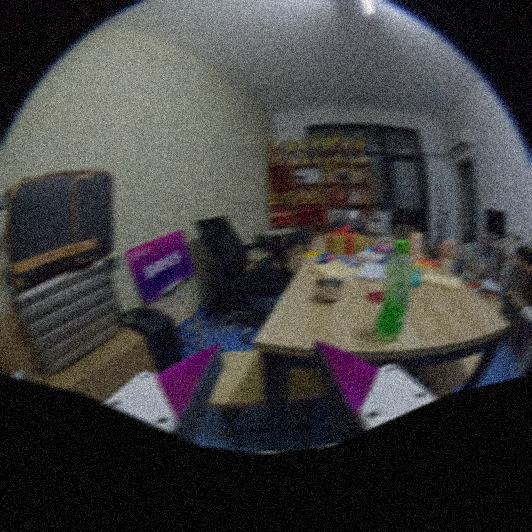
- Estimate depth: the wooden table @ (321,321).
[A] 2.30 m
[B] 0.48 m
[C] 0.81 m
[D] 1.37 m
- [B] 0.48 m
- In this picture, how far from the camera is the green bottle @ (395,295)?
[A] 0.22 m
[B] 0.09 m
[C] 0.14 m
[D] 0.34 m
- [D] 0.34 m
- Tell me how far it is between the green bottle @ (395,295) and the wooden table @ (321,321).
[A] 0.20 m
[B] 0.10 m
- [A] 0.20 m
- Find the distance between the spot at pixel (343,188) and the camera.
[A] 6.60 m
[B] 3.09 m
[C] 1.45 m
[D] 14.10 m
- [B] 3.09 m
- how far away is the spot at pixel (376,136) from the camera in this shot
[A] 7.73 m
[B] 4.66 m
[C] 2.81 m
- [C] 2.81 m
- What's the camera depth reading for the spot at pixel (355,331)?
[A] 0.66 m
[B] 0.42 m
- [B] 0.42 m
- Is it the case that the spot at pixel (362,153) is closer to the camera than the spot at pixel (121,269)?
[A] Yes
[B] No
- [B] No
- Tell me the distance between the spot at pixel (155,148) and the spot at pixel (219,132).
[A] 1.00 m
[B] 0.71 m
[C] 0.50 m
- [A] 1.00 m
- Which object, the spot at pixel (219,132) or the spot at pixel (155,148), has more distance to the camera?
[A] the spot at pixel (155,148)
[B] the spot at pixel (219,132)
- [B] the spot at pixel (219,132)
